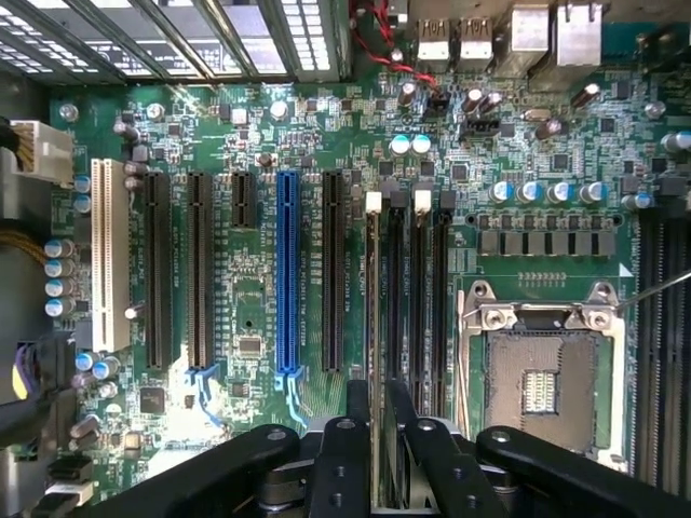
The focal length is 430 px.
the depth at the spot at (199, 138)? Measure in cm. -> 19.9 centimetres
What depth does the camera see the spot at (479, 78) at? Measure in cm. -> 19.2 centimetres
Estimate the camera's range to the spot at (645, 285). Measure in cm. -> 19.3 centimetres
Is the separation between the spot at (91, 423) and the camera under 50 centimetres? -> Yep
What is the Euclidean distance between the spot at (197, 253) and the spot at (141, 80)? Measure in cm. -> 8.5 centimetres
is the spot at (141, 80) further away than 9 centimetres from cam -> Yep
How far is the spot at (654, 135) from me, looking through this camera? Measure in cm. -> 19.1 centimetres
Compute the depth of the spot at (197, 253) in camera coordinates. Measure in cm. -> 19.4 centimetres
